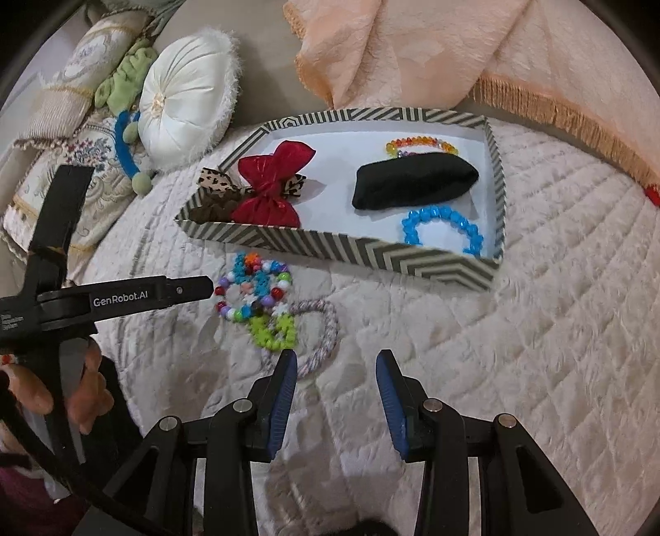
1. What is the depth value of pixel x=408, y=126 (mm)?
266 millimeters
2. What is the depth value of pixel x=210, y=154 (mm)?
447 millimeters
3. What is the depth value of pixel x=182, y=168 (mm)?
473 millimeters
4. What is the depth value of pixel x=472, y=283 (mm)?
150 millimeters
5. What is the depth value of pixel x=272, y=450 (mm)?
62 millimeters
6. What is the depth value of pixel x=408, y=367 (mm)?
142 millimeters
